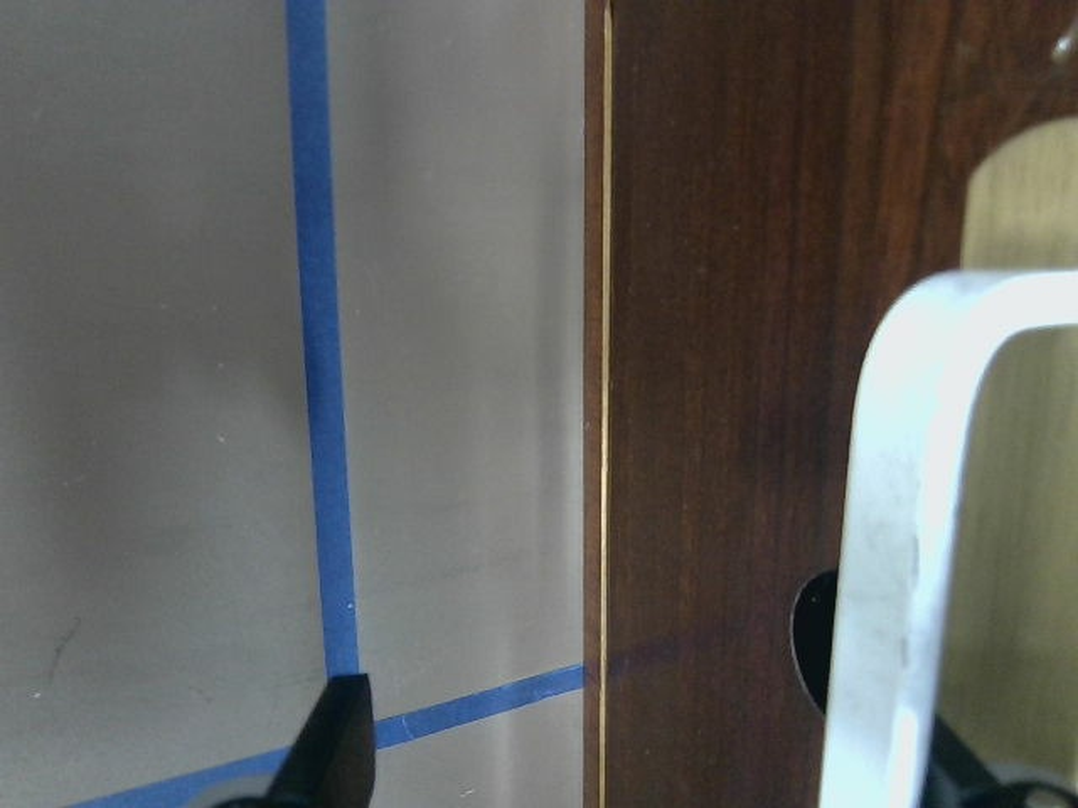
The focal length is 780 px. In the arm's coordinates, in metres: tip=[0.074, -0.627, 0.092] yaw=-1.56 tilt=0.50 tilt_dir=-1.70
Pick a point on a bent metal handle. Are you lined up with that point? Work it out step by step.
Bent metal handle: at (937, 340)
Spot straight below the gripper: (434, 544)
Gap right in the image ≈ 0.017 m
Gap up in the image ≈ 0.075 m
Image right, in the arm's axes = (cos(yaw), sin(yaw)) = (cos(-1.56), sin(-1.56)) = (0.011, -1.000)
Image up, in the arm's axes = (-sin(yaw), cos(yaw)) = (1.000, 0.011)
Move = gap right × image right + gap up × image up = 0.017 × (0.011, -1.000) + 0.075 × (1.000, 0.011) = (0.075, -0.016) m
Target = tip + move = (0.074, -0.627) + (0.075, -0.016) = (0.149, -0.643) m
Length of the move = √(0.075² + (-0.016)²) = 0.077 m
Lined up (within 0.02 m)? 0.077 ≥ 0.02, so no
